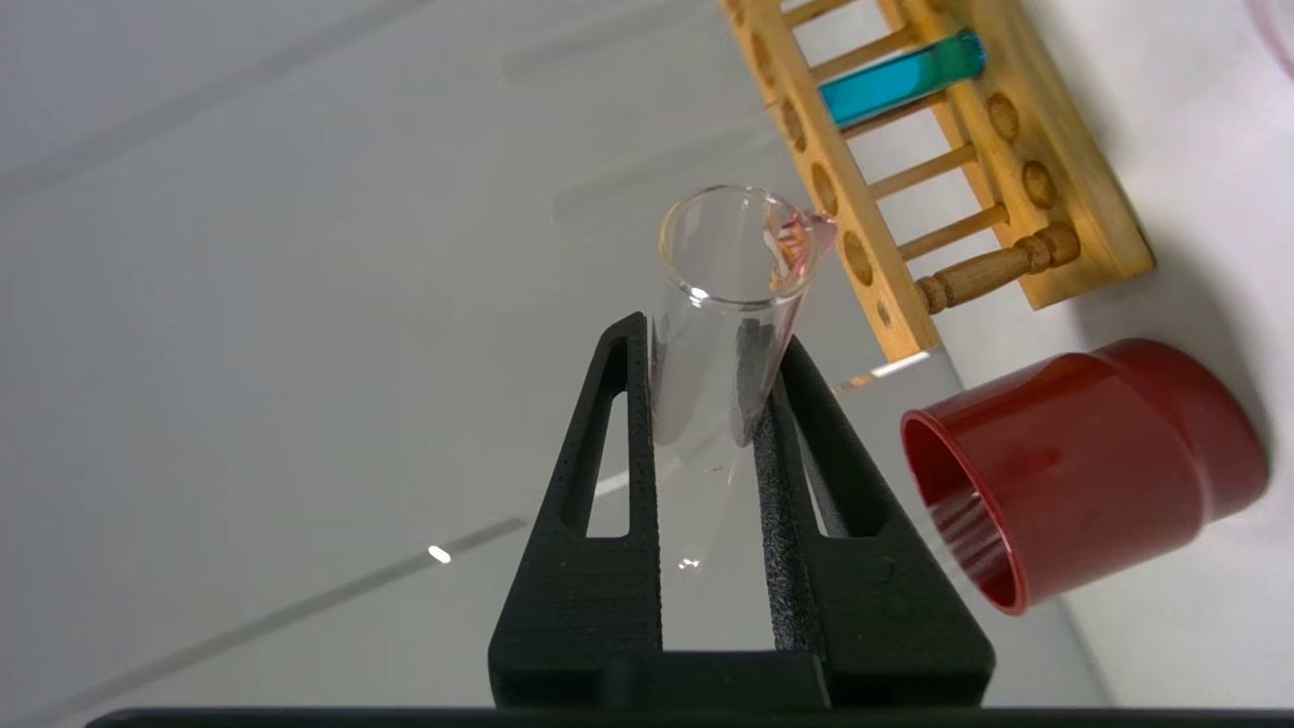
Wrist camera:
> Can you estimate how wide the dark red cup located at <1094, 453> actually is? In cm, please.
7.4cm
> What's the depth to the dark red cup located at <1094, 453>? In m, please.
0.213m
